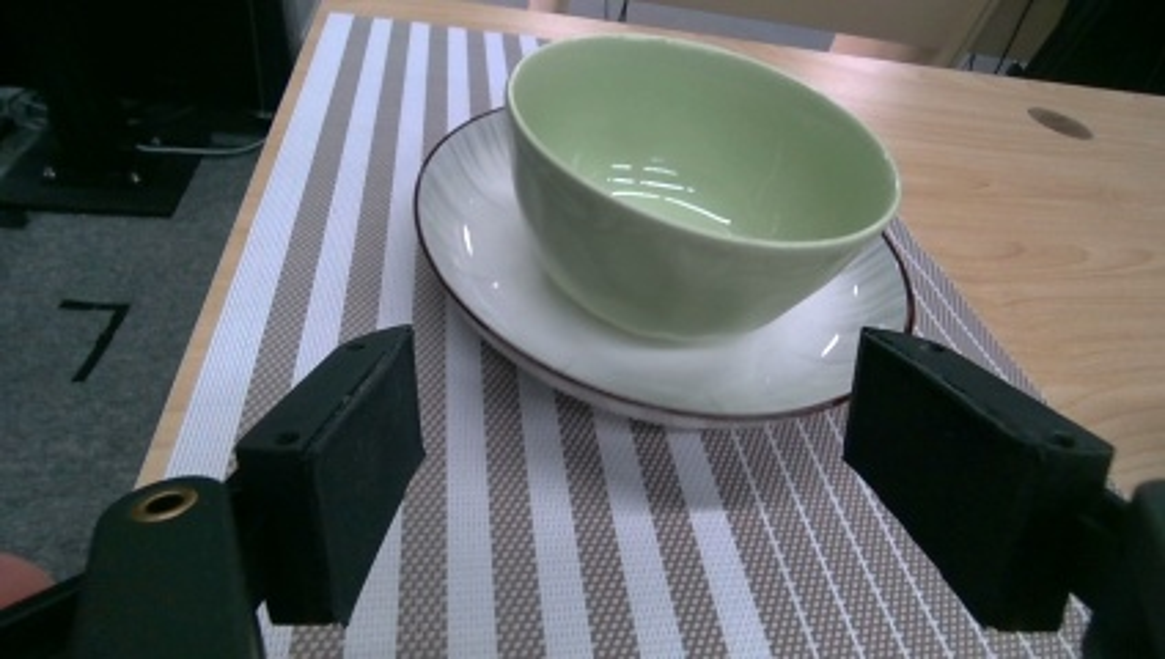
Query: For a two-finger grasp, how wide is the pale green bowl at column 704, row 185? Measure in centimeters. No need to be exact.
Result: about 11 cm
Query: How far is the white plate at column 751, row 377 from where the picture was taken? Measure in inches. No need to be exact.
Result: about 8 in
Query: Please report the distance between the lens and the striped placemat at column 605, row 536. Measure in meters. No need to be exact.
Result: about 0.16 m
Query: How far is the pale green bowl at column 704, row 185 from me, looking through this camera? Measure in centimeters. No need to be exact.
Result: about 24 cm
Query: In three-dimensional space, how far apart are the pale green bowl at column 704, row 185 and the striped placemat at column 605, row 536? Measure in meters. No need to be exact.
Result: about 0.15 m
